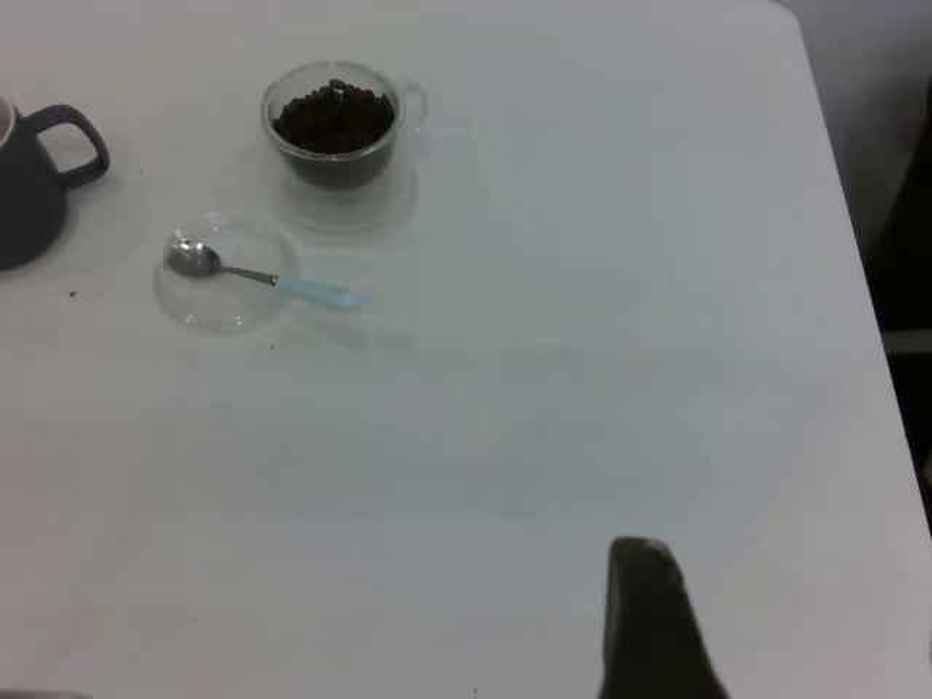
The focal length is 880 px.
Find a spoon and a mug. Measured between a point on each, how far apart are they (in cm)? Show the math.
Spoon: at (192, 258), depth ≈ 56.8 cm
Mug: at (34, 203), depth ≈ 54.2 cm
Difference in the image plane ≈ 9.3 cm
Depth difference = 56.8 - 54.2 = 2.6 cm
Distance = sqrt(difference in the image plane^2 + depth difference^2) = sqrt(9.3^2 + 2.6^2) = 9.7 cm
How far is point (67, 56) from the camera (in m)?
0.672
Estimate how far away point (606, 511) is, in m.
0.492
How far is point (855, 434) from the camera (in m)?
0.522
